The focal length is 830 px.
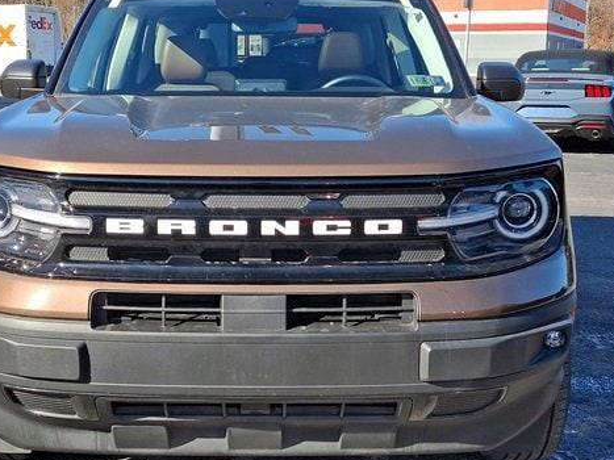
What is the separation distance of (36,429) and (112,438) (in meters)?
0.24

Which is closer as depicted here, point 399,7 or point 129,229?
point 129,229

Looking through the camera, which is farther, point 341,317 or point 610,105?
point 610,105

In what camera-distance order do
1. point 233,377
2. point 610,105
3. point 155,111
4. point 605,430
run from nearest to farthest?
1. point 233,377
2. point 155,111
3. point 605,430
4. point 610,105

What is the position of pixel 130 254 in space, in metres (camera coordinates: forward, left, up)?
(2.32, 0.49, -0.07)

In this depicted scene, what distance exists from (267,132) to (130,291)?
644mm

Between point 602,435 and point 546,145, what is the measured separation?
1465mm

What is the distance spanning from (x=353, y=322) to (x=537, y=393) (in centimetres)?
65

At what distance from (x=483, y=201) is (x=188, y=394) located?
1.00m

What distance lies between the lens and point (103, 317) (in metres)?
2.28

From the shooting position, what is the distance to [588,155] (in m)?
12.7

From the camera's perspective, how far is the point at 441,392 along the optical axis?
2354 millimetres

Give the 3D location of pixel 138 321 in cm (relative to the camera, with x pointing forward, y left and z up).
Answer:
(231, 47, -25)

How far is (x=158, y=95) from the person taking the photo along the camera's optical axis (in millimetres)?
3371

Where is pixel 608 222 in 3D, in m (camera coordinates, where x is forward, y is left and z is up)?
(7.76, -2.76, 0.07)

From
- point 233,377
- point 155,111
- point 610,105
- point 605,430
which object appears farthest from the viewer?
point 610,105

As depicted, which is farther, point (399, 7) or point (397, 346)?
point (399, 7)

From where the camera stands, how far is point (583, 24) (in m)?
48.3

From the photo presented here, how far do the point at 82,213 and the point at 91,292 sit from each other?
0.22 meters

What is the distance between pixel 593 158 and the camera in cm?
1239

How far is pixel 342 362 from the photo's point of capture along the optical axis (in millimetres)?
2285

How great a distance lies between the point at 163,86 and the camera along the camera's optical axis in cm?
355

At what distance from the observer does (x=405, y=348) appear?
7.54ft
